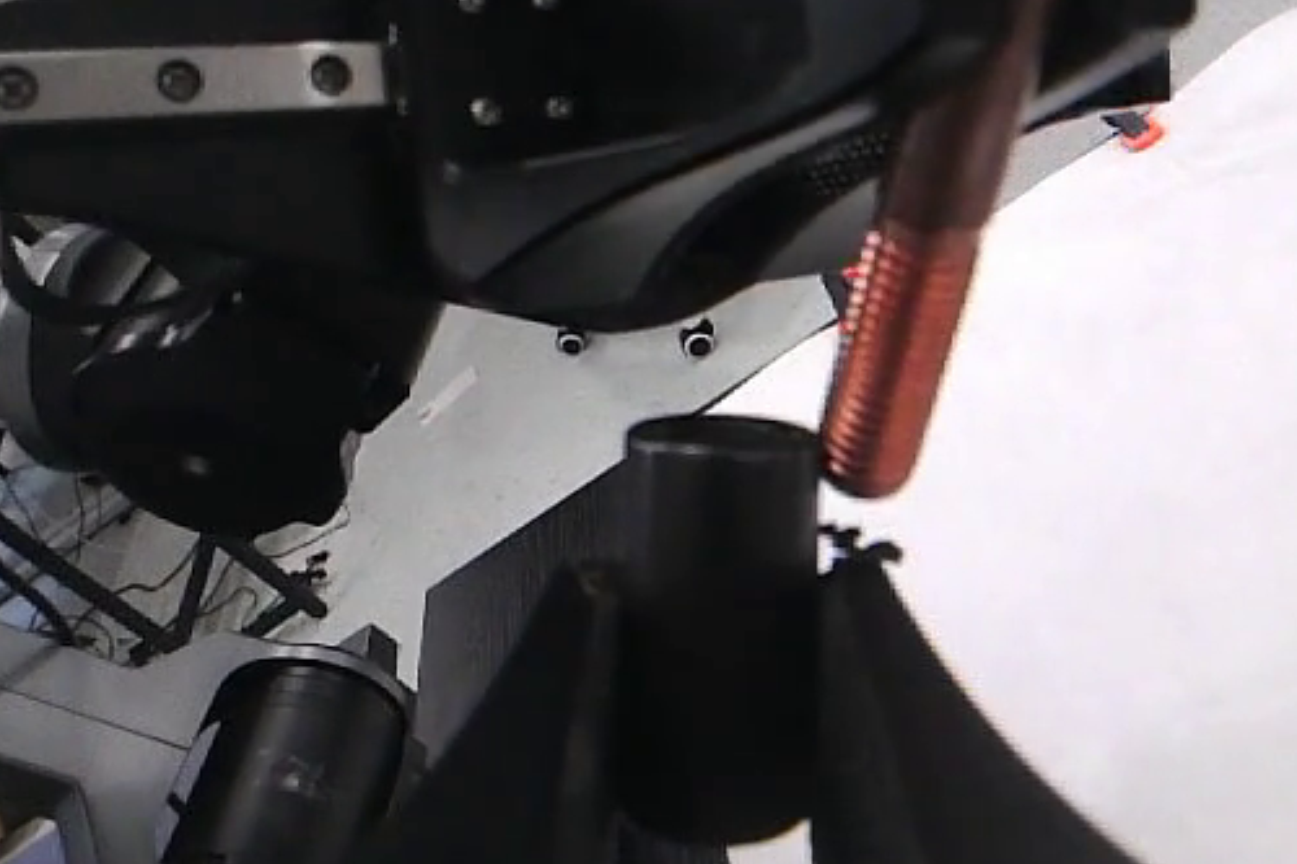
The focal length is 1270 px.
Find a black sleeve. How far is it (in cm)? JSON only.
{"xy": [714, 660], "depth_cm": 10.3}
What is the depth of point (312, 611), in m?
2.26
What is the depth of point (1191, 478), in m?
0.47
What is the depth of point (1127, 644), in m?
0.44
